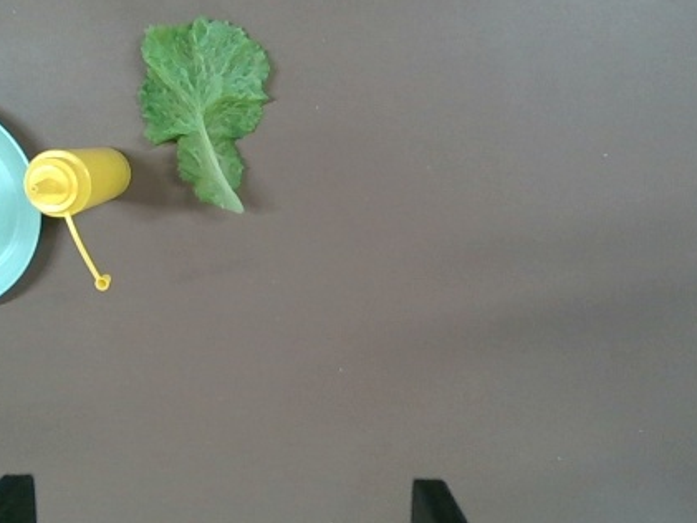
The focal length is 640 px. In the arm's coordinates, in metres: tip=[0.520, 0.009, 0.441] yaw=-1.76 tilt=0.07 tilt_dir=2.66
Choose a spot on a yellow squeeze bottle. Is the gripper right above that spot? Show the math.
Yellow squeeze bottle: at (78, 181)
Spot straight below the gripper: (264, 240)
Error right in the picture ≈ -0.125 m
Error up in the picture ≈ 0.065 m
Picture right, in the arm's axes = (cos(yaw), sin(yaw)) = (cos(-1.76), sin(-1.76)) = (-0.188, -0.982)
Picture up, in the arm's axes = (-sin(yaw), cos(yaw)) = (0.982, -0.188)
Move = error right * picture right + error up * picture up = -0.125 * (-0.188, -0.982) + 0.065 * (0.982, -0.188) = (0.087, 0.111) m
Goal = tip + move = (0.520, 0.009) + (0.087, 0.111) = (0.607, 0.120) m
Length of the move = sqrt(0.087^2 + 0.111^2) = 0.141 m
Lined up (within 0.02 m)? 0.141 >= 0.02, so no
